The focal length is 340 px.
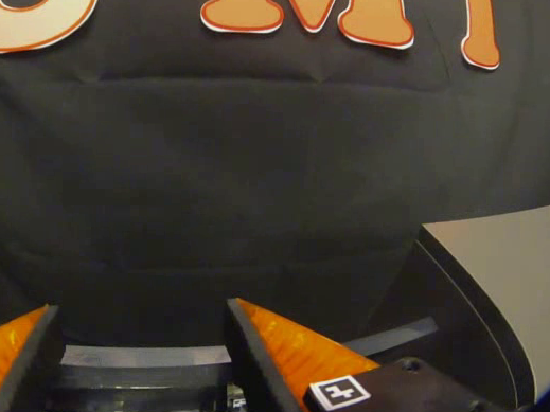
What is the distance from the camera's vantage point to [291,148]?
0.535m

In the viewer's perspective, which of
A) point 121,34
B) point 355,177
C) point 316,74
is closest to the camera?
point 121,34

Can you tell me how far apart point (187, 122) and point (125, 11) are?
208 millimetres

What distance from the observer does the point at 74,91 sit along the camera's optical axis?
40.1 cm

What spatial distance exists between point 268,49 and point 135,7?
20.0cm

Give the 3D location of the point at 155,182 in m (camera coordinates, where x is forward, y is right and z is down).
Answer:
(0.511, -0.187, -0.041)

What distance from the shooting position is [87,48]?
0.372m

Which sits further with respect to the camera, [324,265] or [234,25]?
[324,265]

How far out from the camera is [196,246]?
0.592 m

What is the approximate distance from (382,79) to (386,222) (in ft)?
1.012

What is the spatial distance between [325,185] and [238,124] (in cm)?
19.6

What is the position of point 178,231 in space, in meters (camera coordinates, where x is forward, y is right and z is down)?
(0.568, -0.163, 0.051)

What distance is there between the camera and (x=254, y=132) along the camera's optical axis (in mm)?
506

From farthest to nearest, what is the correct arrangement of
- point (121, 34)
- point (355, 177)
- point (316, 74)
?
point (355, 177), point (316, 74), point (121, 34)

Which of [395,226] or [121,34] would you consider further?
[395,226]

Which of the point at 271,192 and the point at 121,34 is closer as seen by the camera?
the point at 121,34

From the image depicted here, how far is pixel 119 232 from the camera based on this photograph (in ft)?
1.787

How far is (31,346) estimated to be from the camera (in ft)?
0.296

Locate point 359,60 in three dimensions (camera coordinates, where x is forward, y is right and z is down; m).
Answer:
(0.486, 0.154, -0.246)

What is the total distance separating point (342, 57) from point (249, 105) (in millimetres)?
175

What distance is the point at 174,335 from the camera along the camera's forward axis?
2.370 feet

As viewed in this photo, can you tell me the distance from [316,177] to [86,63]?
0.415 metres

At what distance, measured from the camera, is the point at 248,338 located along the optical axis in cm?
12.4
